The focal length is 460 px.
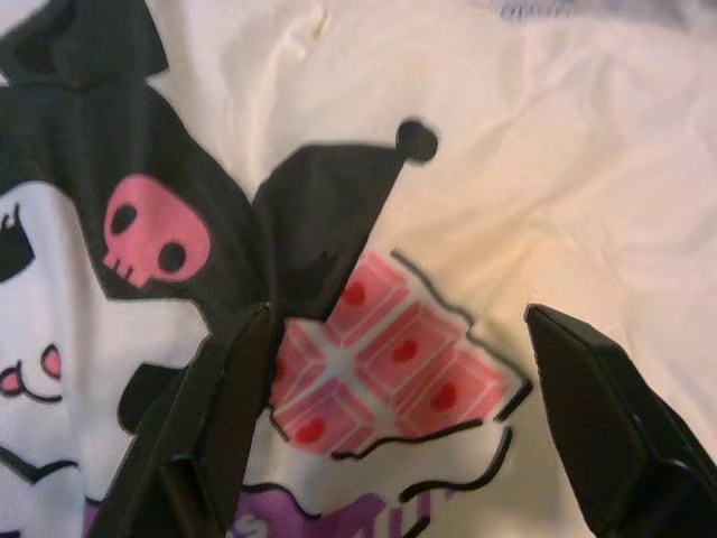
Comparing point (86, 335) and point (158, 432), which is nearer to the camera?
point (158, 432)

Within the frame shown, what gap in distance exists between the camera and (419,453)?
129mm

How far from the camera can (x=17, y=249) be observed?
0.415 feet

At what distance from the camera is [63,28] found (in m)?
0.152

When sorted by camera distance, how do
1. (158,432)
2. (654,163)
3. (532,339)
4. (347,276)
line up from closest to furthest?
(158,432)
(532,339)
(347,276)
(654,163)

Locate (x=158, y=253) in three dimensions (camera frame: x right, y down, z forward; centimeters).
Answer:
(-5.8, -0.3, 13.3)

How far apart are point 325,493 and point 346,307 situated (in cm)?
5.1

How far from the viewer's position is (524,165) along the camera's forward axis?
161 millimetres

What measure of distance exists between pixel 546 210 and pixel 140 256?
133 millimetres

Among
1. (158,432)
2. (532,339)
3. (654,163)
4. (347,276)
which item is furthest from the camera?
(654,163)

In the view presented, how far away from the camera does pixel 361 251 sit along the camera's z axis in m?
0.143

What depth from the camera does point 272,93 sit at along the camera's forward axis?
0.529 feet

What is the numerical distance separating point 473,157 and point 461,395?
8.1 cm

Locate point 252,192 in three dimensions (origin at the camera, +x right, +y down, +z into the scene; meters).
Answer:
(-0.033, -0.023, 0.145)

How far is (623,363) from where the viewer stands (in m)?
0.081

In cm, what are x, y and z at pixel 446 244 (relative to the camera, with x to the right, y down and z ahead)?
(2.9, -0.6, 14.7)

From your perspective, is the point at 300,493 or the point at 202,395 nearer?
the point at 202,395

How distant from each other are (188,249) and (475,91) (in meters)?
0.116

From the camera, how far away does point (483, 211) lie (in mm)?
153

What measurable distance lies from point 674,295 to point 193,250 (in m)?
0.155

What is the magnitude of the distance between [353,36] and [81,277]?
12.7 centimetres

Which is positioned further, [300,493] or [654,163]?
[654,163]

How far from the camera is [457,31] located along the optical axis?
17.9 centimetres
